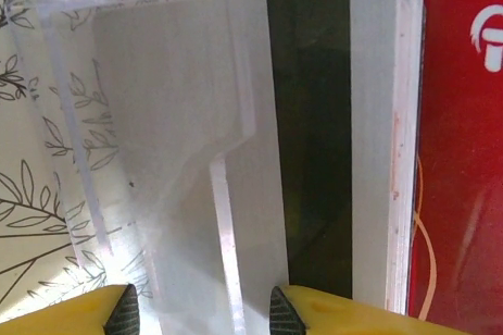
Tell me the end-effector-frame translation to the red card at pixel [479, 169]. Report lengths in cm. The fingertips need to go 5.0 centimeters to the right, 3.4 centimeters up and 0.1 centimeters back.
